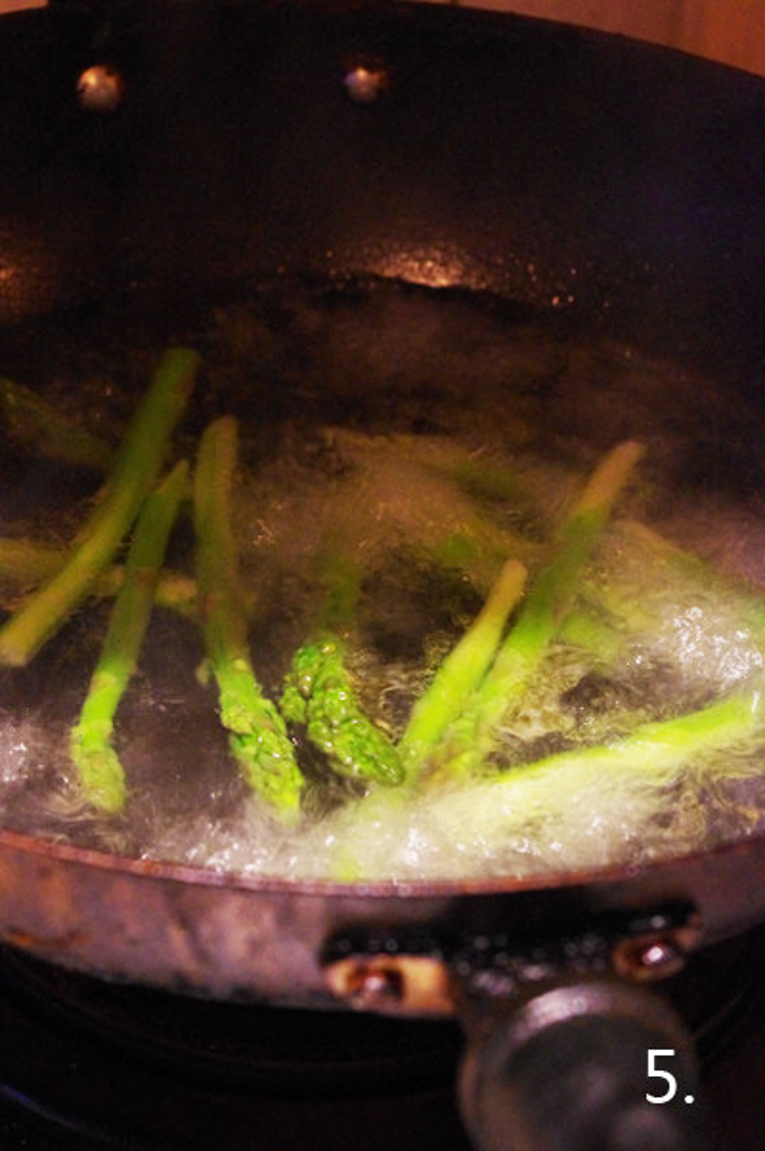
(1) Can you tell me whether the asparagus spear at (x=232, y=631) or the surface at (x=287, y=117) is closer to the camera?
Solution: Going with the asparagus spear at (x=232, y=631).
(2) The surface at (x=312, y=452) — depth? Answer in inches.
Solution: About 21.7 inches.
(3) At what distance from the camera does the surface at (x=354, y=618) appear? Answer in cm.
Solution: 49.1 centimeters from the camera.
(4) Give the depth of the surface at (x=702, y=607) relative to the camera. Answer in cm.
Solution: The camera is 49.9 centimeters from the surface at (x=702, y=607).
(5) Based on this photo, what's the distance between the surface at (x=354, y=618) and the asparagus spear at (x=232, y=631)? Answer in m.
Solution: My estimate is 0.036 meters.
